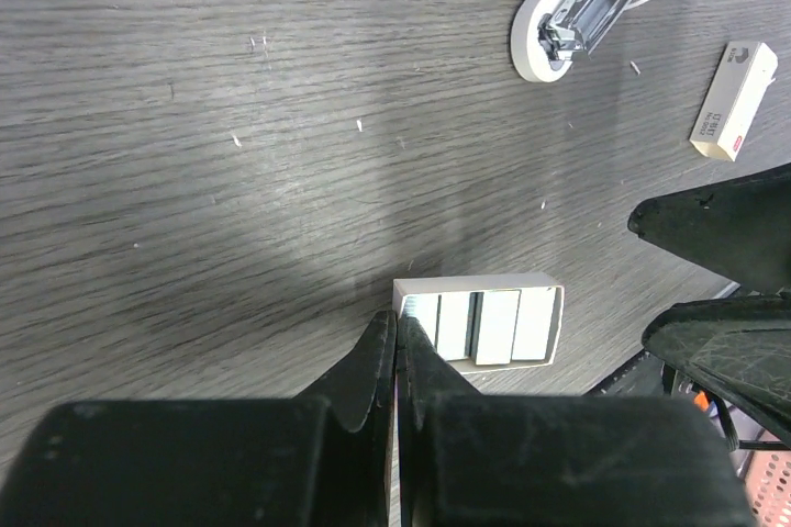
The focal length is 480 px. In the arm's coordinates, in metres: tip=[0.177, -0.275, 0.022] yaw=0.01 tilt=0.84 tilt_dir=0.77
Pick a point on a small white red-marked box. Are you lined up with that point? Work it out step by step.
Small white red-marked box: pixel (734, 101)
Where the gripper would land if lowered vertically: (375, 313)
Offset right in the picture ≈ 0.215 m
Offset up in the picture ≈ 0.066 m
Picture right, in the arm's axes = (cos(yaw), sin(yaw)) = (cos(0.01), sin(0.01)) = (1.000, 0.010)
Picture up, in the arm's axes = (-sin(yaw), cos(yaw)) = (-0.010, 1.000)
Move = offset right * picture right + offset up * picture up = 0.215 * (1.000, 0.010) + 0.066 * (-0.010, 1.000) = (0.214, 0.068) m
New position = tip + move = (0.177, -0.275) + (0.214, 0.068) = (0.391, -0.207) m
Length of the move = sqrt(0.214^2 + 0.068^2) = 0.225 m
Lined up (within 0.02 m)? 0.225 >= 0.02, so no
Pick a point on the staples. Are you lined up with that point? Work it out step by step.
Staples: pixel (497, 327)
Where the gripper would land if lowered vertically: (375, 313)
Offset right in the picture ≈ 0.027 m
Offset up in the picture ≈ -0.002 m
Picture right, in the arm's axes = (cos(yaw), sin(yaw)) = (cos(0.01), sin(0.01)) = (1.000, 0.010)
Picture up, in the arm's axes = (-sin(yaw), cos(yaw)) = (-0.010, 1.000)
Move = offset right * picture right + offset up * picture up = 0.027 * (1.000, 0.010) + (-0.002) * (-0.010, 1.000) = (0.027, -0.002) m
New position = tip + move = (0.177, -0.275) + (0.027, -0.002) = (0.204, -0.277) m
Length of the move = sqrt(0.027^2 + (-0.002)^2) = 0.027 m
Lined up (within 0.02 m)? 0.027 >= 0.02, so no
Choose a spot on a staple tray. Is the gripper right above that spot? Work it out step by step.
Staple tray: pixel (486, 282)
Where the gripper would land if lowered vertically: (375, 313)
Offset right in the picture ≈ 0.027 m
Offset up in the picture ≈ 0.011 m
Picture right, in the arm's axes = (cos(yaw), sin(yaw)) = (cos(0.01), sin(0.01)) = (1.000, 0.010)
Picture up, in the arm's axes = (-sin(yaw), cos(yaw)) = (-0.010, 1.000)
Move = offset right * picture right + offset up * picture up = 0.027 * (1.000, 0.010) + 0.011 * (-0.010, 1.000) = (0.027, 0.011) m
New position = tip + move = (0.177, -0.275) + (0.027, 0.011) = (0.204, -0.264) m
Length of the move = sqrt(0.027^2 + 0.011^2) = 0.029 m
Lined up (within 0.02 m)? 0.029 >= 0.02, so no
